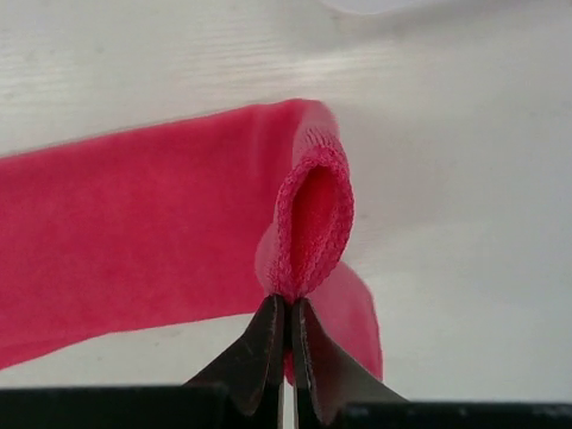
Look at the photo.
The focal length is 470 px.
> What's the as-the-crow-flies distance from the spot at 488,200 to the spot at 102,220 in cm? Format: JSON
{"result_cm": 28.0}
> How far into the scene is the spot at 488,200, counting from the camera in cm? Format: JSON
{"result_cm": 35.1}
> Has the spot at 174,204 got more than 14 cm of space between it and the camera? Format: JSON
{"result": true}
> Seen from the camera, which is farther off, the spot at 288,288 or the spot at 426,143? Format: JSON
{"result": "spot at 426,143"}
